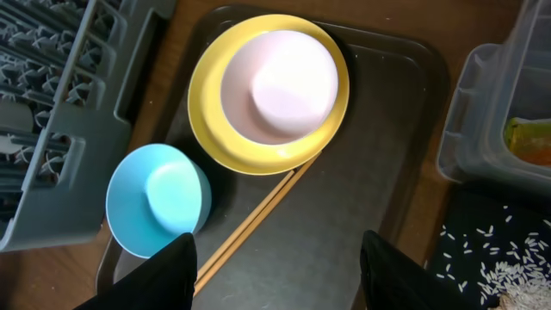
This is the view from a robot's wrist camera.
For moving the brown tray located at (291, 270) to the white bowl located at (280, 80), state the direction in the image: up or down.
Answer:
up
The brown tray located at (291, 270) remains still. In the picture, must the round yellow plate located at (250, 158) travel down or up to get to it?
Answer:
down
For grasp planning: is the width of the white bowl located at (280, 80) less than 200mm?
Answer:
yes
